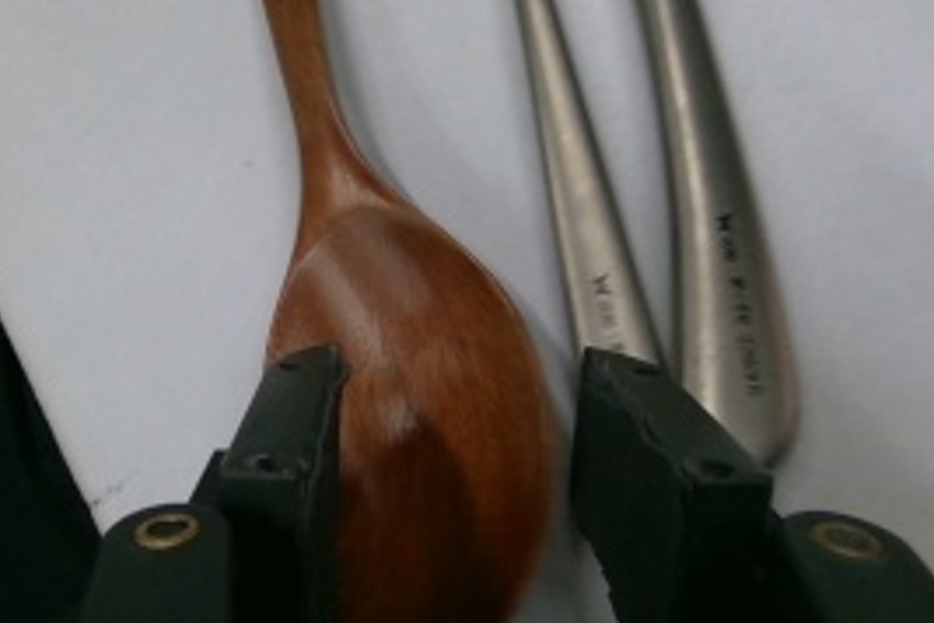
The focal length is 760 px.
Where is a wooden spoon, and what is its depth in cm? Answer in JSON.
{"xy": [393, 295], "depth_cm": 9.6}
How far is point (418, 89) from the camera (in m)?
0.137
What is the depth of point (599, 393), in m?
0.084
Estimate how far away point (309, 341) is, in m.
0.099
